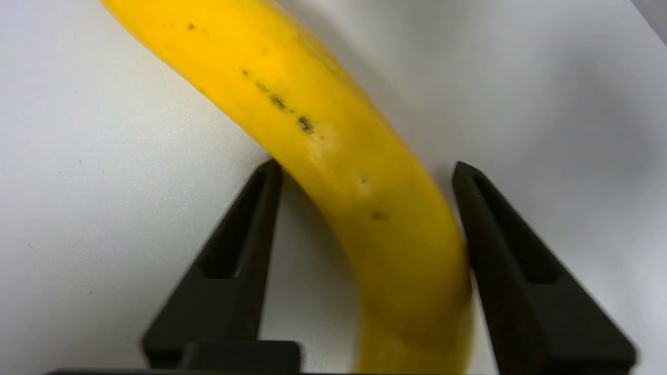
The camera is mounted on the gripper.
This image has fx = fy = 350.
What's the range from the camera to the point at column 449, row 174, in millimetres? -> 133 mm
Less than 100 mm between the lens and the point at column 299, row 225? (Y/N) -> N
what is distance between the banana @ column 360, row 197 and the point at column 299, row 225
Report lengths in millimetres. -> 48 mm
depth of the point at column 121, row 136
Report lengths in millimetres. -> 127 mm
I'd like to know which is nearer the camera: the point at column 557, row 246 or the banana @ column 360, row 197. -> the banana @ column 360, row 197
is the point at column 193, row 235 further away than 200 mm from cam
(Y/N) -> N
